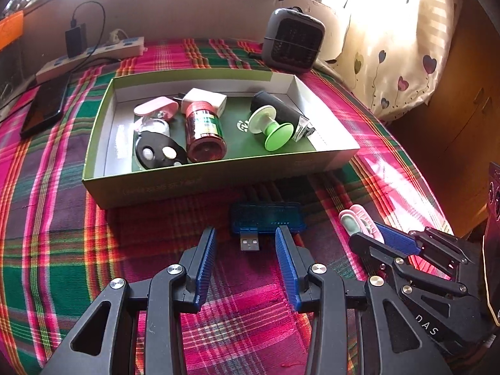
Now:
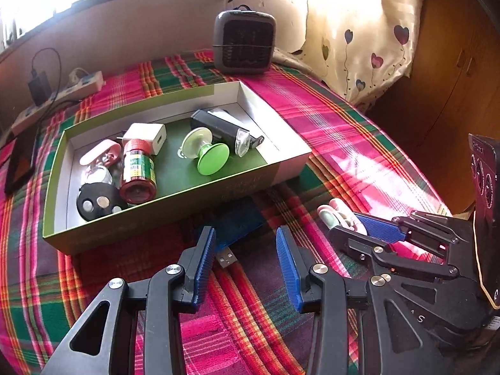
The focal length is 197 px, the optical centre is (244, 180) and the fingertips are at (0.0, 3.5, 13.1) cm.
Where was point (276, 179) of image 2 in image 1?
[330, 165]
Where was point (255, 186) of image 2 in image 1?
[313, 168]
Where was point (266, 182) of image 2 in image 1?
[320, 167]
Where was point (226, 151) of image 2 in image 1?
[291, 132]
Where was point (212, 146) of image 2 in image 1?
[282, 124]
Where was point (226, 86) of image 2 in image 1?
[282, 76]
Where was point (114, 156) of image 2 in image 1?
[168, 115]
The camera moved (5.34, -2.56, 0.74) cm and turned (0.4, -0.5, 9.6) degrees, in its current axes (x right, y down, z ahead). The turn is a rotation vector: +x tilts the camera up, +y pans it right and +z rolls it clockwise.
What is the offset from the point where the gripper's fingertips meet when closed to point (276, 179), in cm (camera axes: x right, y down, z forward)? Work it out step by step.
Same point in image 1: (330, 165)
Lens distortion: too large to triangulate
Depth: about 17.7 cm
Right of the camera = (x - centre x) * depth / focal length = (276 - 244) * 17.7 / 197 = 2.9 cm
Down from the camera = (y - centre y) * depth / focal length = (179 - 180) * 17.7 / 197 = -0.1 cm
From the fingertips = (right, down, depth) - fingertips = (2.9, -0.1, 17.7) - (0.0, 3.5, 13.1) = (2.9, -3.6, 4.6) cm
Between the fingers? no
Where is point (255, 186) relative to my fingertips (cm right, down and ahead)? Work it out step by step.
Same point in image 1: (313, 168)
Lens distortion: small
Corrected for the turn = (313, 168) rotated by (-0.4, 0.5, -9.6) degrees = (312, 158)
Disparity in x = 312 - 255 = 57 px
Pixels from centre = 312 - 244 = 68 px
Depth = (focal length * move right - pixels from centre * move ahead) / disparity = (197 * 5.34 - 68 * 0.74) / 57 = (1051.98 - 50.32) / 57 = 1001.66 / 57 = 17.6 cm
Right of the camera = (x - centre x) * depth / focal length = (255 - 244) * 17.6 / 197 = 1.0 cm
Down from the camera = (y - centre y) * depth / focal length = (186 - 180) * 17.6 / 197 = 0.5 cm
From the fingertips = (right, down, depth) - fingertips = (1.0, 0.5, 17.6) - (0.0, 3.5, 13.1) = (1.0, -3.0, 4.5) cm
Between the fingers? no
